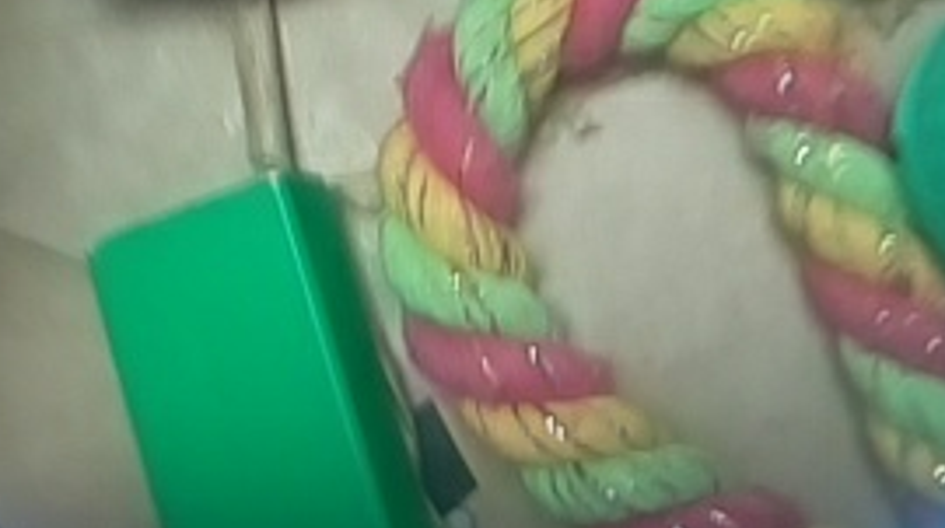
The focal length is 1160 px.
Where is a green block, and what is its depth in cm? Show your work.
Pixel: (267, 410)
Edge pixels: (148, 482), (401, 411)
Apparent span = sqrt((401 - 148)^2 + (482 - 411)^2) = 263 px
Physical span ≈ 3.2 cm
Distance from the camera = focal length * physical span / apparent span = 1160 * 3.2 / 263 = 14.1 cm
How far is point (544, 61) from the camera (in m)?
0.148
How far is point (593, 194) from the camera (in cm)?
15.9
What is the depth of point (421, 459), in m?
0.154
